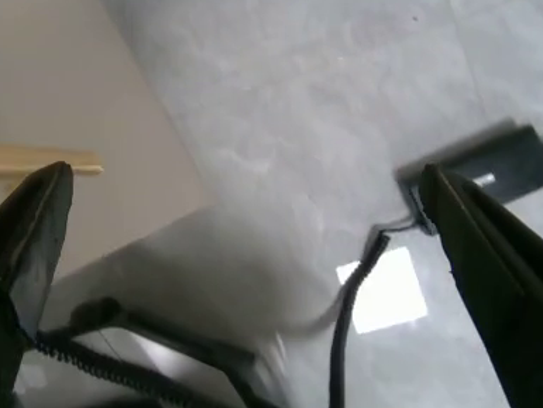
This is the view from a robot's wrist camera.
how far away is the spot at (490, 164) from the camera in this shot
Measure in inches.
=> Estimated at 28in.
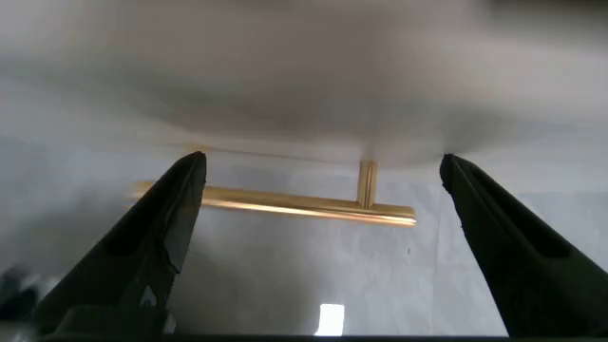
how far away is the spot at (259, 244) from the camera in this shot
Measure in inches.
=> Estimated at 22in.
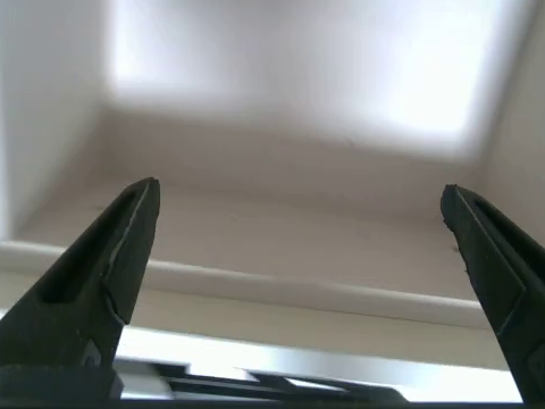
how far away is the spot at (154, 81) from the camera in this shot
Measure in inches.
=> Estimated at 12in.
